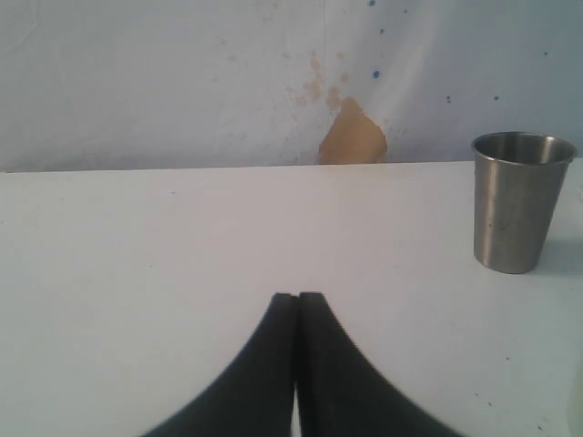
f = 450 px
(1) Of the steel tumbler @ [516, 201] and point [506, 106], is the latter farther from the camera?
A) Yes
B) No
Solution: A
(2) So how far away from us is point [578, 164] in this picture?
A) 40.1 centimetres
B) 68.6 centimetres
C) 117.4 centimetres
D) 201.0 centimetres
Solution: B
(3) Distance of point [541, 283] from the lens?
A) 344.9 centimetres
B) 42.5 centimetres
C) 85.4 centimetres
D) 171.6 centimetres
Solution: B
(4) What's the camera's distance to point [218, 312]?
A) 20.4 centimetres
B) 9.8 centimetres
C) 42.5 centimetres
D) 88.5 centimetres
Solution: C
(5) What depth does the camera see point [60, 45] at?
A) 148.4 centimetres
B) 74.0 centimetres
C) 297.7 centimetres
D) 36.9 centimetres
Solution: B
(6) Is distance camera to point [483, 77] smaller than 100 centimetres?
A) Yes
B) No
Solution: A
